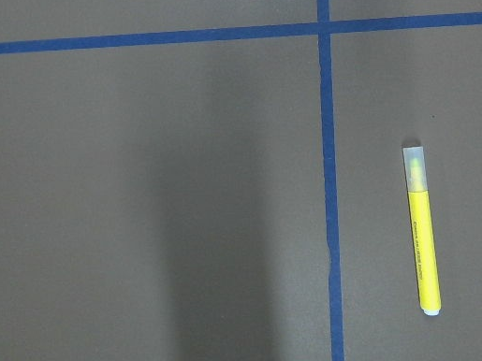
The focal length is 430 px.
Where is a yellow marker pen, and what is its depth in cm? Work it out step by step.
Location: (424, 251)
Opposite edges: (412, 147), (431, 315)
Size in the image = √((431 - 412)² + (315 - 147)²) = 169 px
True size ≈ 13.6 cm
Distance = focal length × true size / size in the image = 430 × 13.6 / 169 = 34.6 cm
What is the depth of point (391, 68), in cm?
36.0
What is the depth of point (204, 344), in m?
0.369
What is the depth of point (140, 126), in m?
0.374
